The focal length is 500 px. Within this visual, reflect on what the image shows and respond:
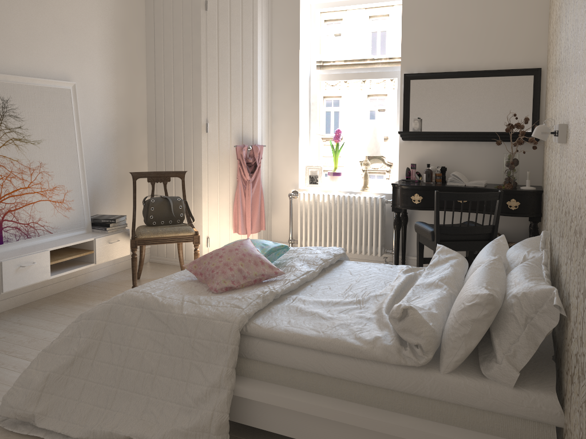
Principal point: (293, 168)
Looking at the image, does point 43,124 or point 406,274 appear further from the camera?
point 43,124

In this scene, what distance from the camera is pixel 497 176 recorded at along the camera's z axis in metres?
4.08

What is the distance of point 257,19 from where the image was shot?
456cm

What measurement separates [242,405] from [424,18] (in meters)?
3.41

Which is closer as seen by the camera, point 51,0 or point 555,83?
point 555,83

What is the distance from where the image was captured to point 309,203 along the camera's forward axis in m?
4.60

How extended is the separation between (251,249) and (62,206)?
1939 mm

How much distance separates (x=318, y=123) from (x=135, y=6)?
6.53ft

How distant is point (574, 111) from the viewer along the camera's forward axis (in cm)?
157

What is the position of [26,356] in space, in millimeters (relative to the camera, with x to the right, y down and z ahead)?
(-1456, 1028, 2754)

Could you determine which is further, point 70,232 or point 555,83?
point 70,232

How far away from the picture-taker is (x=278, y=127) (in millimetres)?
4861

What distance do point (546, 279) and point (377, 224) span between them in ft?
8.67

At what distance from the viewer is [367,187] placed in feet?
15.1

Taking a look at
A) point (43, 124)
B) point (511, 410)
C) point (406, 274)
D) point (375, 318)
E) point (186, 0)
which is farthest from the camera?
point (186, 0)

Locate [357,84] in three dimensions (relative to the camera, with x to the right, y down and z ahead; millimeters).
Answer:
(608, -798, 4771)

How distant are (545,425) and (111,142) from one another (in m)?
3.74

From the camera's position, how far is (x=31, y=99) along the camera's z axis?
355 centimetres

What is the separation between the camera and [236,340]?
1.91 m

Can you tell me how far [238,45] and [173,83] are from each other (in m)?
0.68

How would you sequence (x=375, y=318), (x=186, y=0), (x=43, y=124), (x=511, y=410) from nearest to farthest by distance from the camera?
1. (x=511, y=410)
2. (x=375, y=318)
3. (x=43, y=124)
4. (x=186, y=0)

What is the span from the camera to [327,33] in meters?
4.90

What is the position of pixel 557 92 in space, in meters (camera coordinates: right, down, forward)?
(1.28, -0.37, 2.45)
